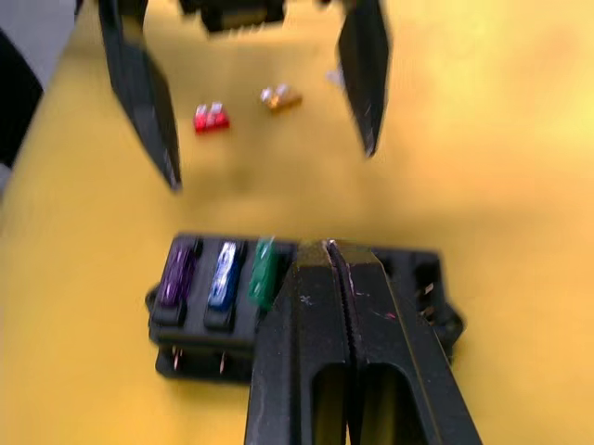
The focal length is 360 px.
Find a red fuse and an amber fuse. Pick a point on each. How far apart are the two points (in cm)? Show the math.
Red fuse: pixel (211, 116), depth ≈ 19.4 cm
Amber fuse: pixel (279, 95), depth ≈ 20.4 cm
Gap across the image ≈ 3.9 cm
Depth gap = 20.4 - 19.4 = 1.0 cm
Straight-line distance = sqrt(gap across the image^2 + depth gap^2) = sqrt(3.9^2 + 1.0^2) = 4.0 cm
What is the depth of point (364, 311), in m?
0.064
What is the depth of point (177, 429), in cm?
12.4
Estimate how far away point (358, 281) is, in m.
0.070
